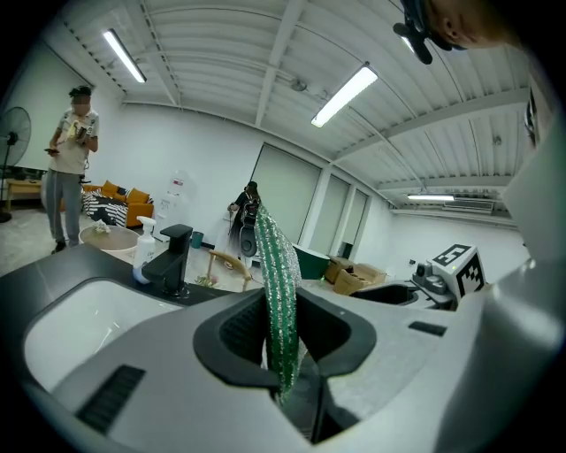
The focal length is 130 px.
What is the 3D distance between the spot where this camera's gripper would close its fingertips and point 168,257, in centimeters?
28.8

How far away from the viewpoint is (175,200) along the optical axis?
2003 mm

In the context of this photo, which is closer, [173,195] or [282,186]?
[173,195]

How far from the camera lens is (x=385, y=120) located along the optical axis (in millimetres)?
1405

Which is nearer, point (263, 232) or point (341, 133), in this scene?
point (263, 232)

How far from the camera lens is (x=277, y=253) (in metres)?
0.099

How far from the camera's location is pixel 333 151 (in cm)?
281.6

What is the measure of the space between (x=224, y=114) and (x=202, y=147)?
2.583ft

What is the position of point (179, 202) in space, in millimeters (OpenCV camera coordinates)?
(-1895, -409, 2115)

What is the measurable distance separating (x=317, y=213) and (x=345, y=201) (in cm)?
106.8

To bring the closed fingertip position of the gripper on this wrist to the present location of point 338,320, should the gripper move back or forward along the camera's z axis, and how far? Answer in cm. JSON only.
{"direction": "back", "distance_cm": 4.8}

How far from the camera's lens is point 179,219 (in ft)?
7.439

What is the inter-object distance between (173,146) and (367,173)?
4.664 meters

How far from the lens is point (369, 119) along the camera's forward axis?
59.81 inches

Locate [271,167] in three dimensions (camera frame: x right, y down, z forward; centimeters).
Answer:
(-22.9, -126.4, 284.8)

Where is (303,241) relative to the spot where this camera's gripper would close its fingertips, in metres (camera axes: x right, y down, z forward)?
(0.531, 0.375, 3.057)

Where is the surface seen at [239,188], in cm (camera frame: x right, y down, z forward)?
(-86.1, -74.1, 262.0)

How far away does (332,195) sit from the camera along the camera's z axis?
11.130 ft

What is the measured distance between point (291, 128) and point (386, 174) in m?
2.601

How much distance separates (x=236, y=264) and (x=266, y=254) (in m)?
0.798

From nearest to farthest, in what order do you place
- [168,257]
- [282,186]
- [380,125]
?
[168,257], [380,125], [282,186]

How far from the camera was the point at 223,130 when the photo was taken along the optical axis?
7.626ft

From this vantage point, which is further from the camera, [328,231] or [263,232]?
[328,231]

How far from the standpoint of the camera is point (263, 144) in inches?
105.18

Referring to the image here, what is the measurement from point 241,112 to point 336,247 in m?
3.886

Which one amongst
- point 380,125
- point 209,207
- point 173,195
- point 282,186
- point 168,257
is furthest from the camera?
point 282,186

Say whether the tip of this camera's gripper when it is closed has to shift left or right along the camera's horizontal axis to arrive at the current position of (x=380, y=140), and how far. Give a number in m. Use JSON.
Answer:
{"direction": "right", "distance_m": 1.621}
